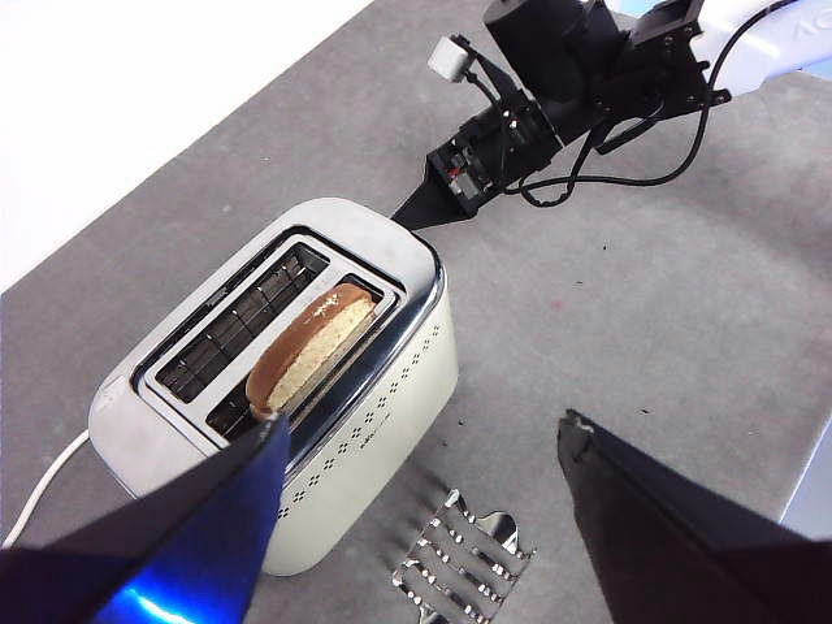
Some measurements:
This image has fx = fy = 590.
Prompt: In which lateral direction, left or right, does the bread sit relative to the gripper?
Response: Left.

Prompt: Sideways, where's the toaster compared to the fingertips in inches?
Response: Left by 6 in.

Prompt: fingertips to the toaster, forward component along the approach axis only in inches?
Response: 9 in.

